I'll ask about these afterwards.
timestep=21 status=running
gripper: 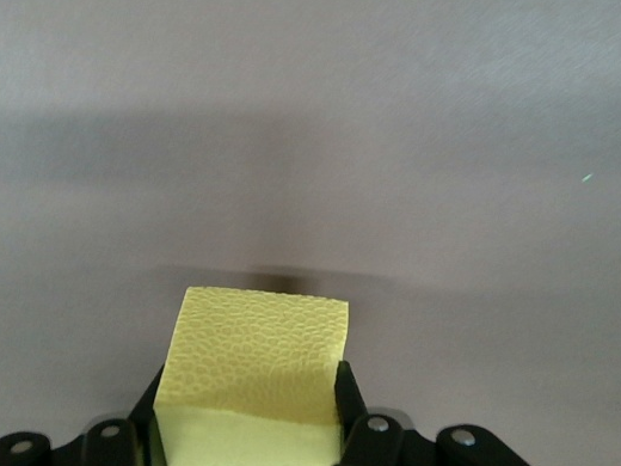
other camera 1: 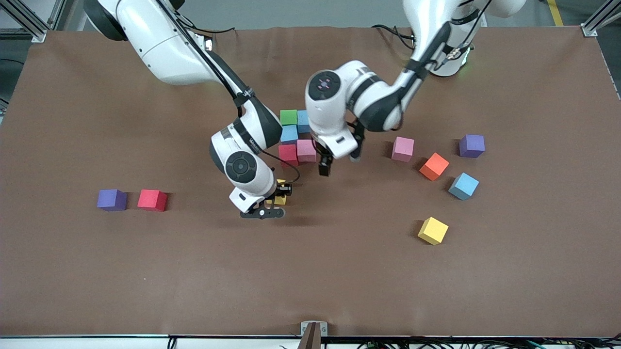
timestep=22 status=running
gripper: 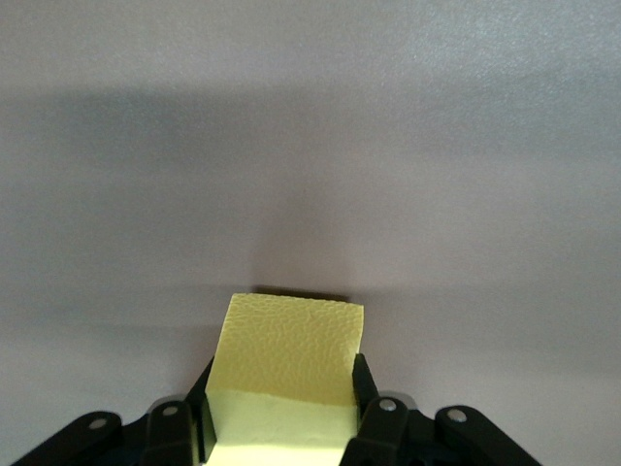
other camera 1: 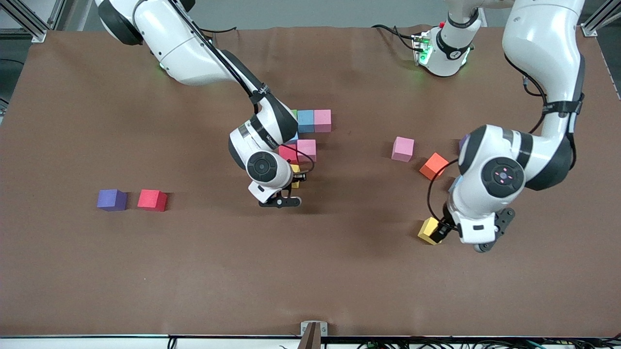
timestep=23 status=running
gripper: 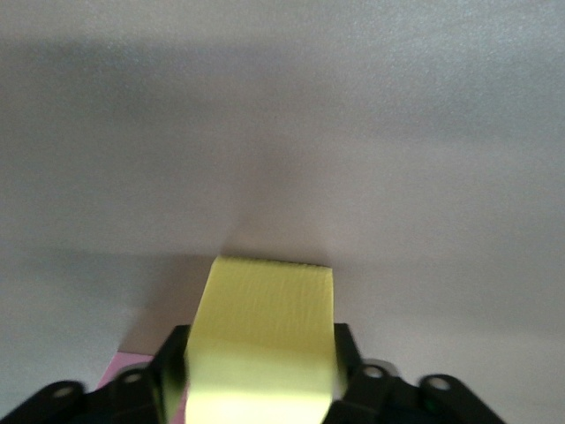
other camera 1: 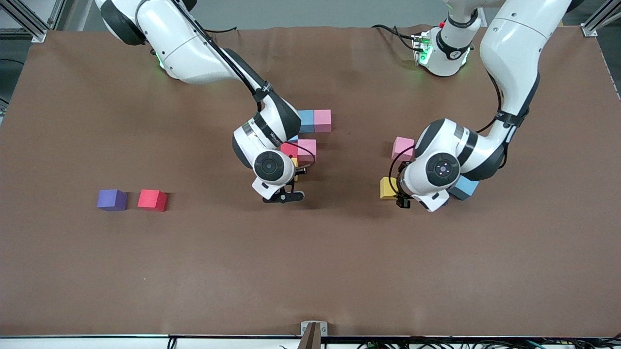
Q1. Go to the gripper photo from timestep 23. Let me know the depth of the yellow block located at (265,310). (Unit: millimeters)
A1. 150 mm.

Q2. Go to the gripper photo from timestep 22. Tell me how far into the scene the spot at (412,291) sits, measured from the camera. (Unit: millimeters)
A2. 180 mm.

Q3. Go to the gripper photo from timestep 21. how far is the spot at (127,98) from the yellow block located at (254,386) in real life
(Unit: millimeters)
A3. 133 mm.

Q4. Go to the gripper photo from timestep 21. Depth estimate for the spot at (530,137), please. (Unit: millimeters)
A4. 193 mm.

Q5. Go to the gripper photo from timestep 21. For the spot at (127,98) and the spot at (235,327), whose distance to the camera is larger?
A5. The spot at (127,98).

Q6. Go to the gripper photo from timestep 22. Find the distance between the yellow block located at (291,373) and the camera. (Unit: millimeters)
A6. 128 mm.

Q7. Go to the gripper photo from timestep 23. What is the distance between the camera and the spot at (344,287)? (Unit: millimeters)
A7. 185 mm.

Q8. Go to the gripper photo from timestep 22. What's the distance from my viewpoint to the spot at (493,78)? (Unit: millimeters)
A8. 145 mm.

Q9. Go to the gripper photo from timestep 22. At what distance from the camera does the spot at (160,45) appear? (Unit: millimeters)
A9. 150 mm.

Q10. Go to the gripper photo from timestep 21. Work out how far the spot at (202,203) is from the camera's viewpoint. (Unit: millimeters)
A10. 203 mm.

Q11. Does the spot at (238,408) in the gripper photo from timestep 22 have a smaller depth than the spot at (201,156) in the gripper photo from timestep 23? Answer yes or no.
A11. Yes.

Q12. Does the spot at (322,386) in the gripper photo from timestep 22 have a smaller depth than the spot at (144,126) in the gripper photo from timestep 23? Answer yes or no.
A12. Yes.

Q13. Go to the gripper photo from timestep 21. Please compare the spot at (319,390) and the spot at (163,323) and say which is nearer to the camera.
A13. The spot at (319,390).

